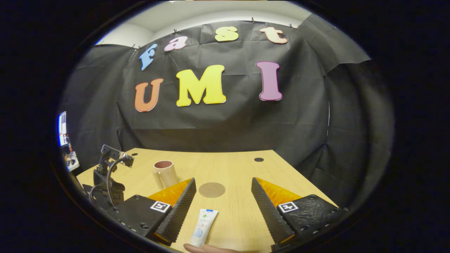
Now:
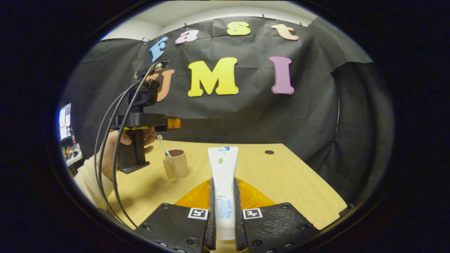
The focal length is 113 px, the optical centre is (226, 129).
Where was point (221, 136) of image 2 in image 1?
[210, 145]
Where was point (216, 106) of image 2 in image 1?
[204, 116]
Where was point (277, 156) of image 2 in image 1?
[266, 163]
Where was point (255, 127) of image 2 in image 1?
[244, 134]
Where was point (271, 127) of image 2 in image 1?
[260, 134]
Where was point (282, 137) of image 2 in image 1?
[272, 143]
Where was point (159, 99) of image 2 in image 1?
[148, 109]
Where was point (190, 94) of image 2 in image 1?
[178, 104]
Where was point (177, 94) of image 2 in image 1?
[165, 104]
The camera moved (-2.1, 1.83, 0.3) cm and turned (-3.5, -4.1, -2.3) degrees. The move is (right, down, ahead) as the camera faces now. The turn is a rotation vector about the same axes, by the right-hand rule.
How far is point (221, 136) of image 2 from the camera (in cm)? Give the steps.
In image 1: (210, 145)
Lens distortion: small
Corrected for the turn = (210, 145) rotated by (3.5, 4.1, 2.3) degrees = (218, 137)
Shift in x = 218 − 221 = -3 px, too small to triangulate
Estimated depth ≈ 73.1 cm
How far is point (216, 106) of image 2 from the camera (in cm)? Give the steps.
In image 1: (204, 116)
Lens distortion: small
Corrected for the turn = (204, 116) rotated by (3.5, 4.1, 2.3) degrees = (213, 108)
Shift in x = 213 − 216 = -3 px, too small to triangulate
Estimated depth ≈ 69.7 cm
